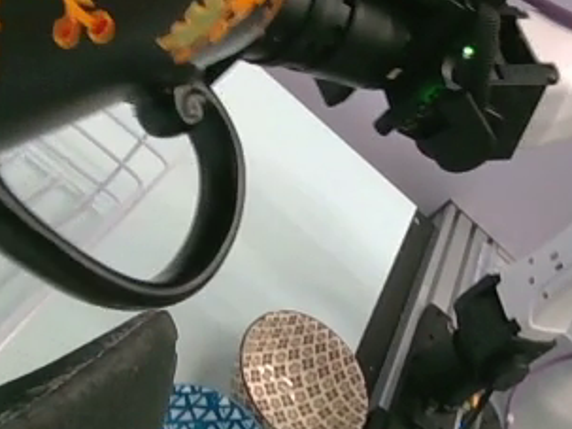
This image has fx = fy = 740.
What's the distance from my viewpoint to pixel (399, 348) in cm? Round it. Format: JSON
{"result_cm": 73}
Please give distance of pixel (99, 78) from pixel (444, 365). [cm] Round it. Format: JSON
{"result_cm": 59}
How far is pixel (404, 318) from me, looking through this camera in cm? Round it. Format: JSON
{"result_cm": 77}
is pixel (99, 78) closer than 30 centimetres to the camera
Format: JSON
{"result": true}
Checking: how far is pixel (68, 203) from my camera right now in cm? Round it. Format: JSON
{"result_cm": 62}
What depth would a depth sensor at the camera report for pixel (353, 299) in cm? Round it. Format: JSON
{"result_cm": 74}
